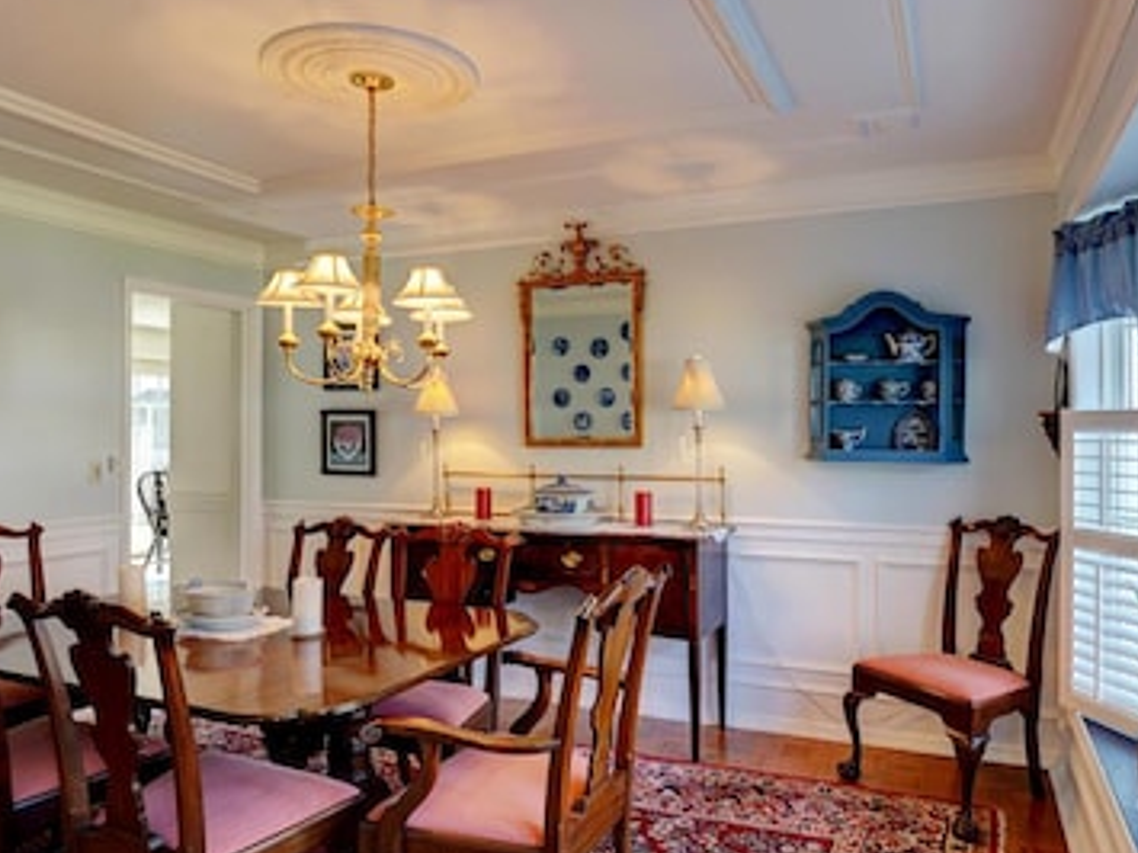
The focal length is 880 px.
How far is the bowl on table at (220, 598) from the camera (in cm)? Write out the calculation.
Edge pixels: (177, 600), (254, 601)
True size ≈ 23.1 cm
Apparent size = √((254 - 177)² + (601 - 600)²) = 77 px
Depth = focal length × true size / apparent size = 880 × 23.1 / 77 = 264.0 cm
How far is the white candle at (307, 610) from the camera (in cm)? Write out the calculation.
Edge pixels: (306, 574), (306, 638)
True size ≈ 19.0 cm
Apparent size = 638 - 574 = 64 px
Depth = focal length × true size / apparent size = 880 × 19.0 / 64 = 261.2 cm
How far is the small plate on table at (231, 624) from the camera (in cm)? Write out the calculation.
Edge pixels: (183, 626), (268, 623)
True size ≈ 25.3 cm
Apparent size = √((268 - 183)² + (626 - 623)²) = 85 px
Depth = focal length × true size / apparent size = 880 × 25.3 / 85 = 261.9 cm
